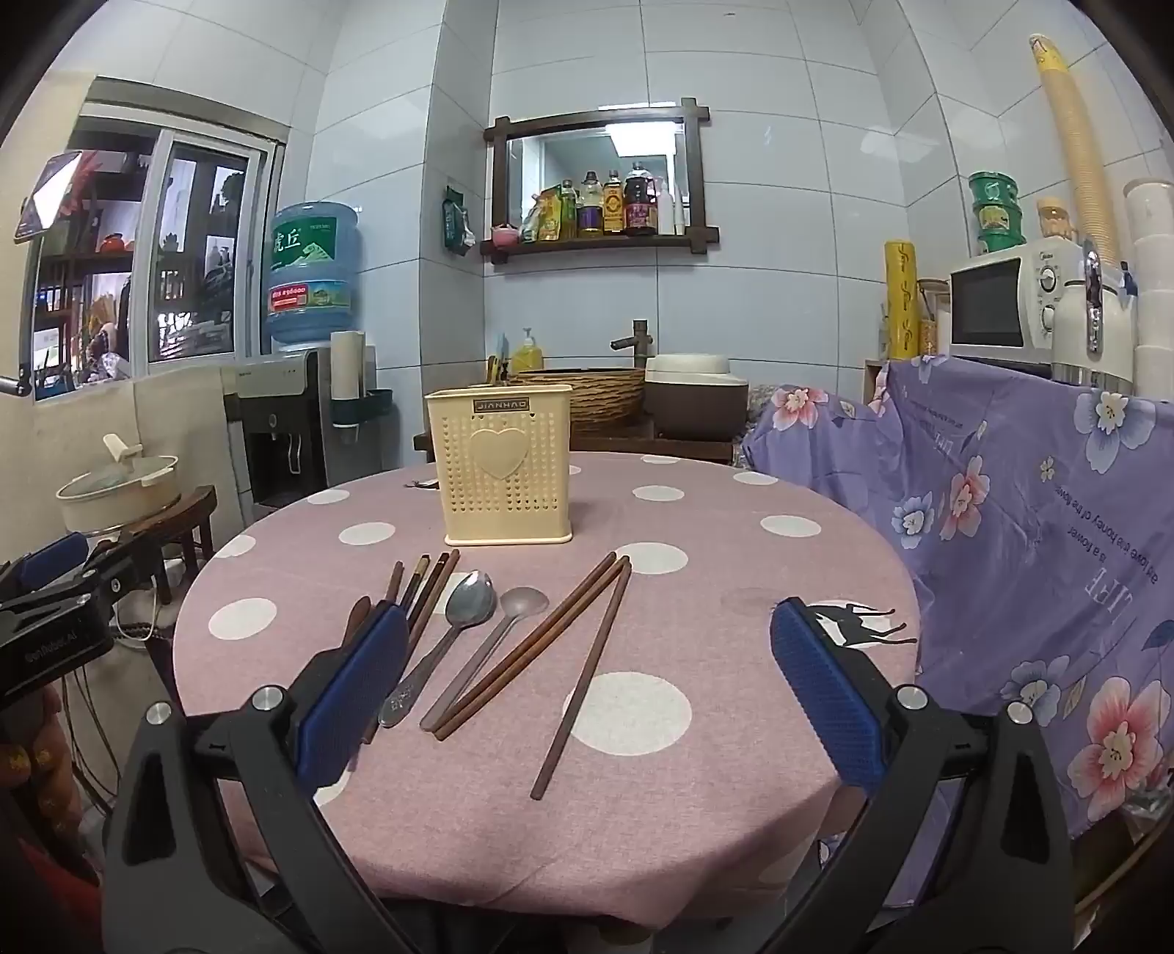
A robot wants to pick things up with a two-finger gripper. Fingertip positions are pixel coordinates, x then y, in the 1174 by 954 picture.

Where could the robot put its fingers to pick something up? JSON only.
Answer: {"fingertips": [[431, 594], [519, 609]]}

